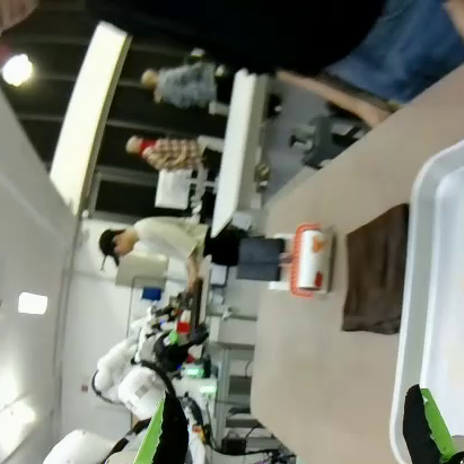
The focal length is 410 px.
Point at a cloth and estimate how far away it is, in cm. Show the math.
Pixel: (376, 245)
Edges: (372, 330), (378, 217)
Apparent size = √((378 − 372)² + (330 − 217)²) = 113 px
Actual size ≈ 16.7 cm
Distance from the camera = focal length × actual size / apparent size = 410 × 16.7 / 113 = 60.6 cm
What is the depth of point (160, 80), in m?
4.605
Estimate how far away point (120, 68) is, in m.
5.542
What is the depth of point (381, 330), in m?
0.553
